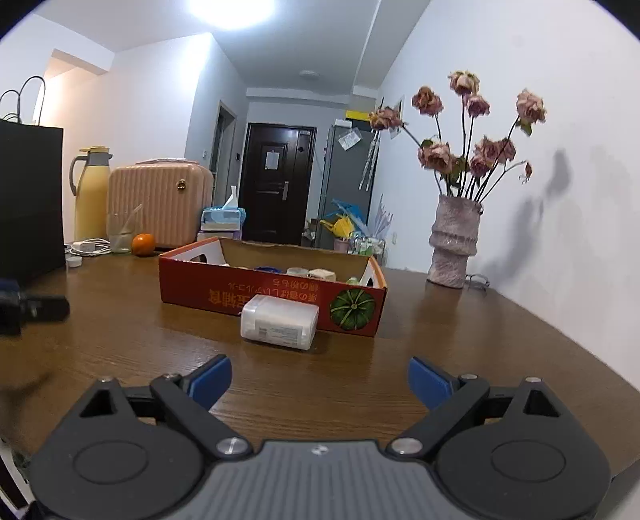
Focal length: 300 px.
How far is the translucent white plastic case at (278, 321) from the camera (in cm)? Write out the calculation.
Real size ≈ 8.5 cm
Opposite edges: (241, 314), (315, 328)
Apparent size = √((315 − 241)² + (328 − 314)²) = 75 px
Distance from the camera = focal length × real size ÷ apparent size = 300 × 8.5 ÷ 75 = 34.0 cm
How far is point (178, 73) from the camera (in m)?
2.239
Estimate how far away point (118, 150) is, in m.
2.409
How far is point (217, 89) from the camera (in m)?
2.856
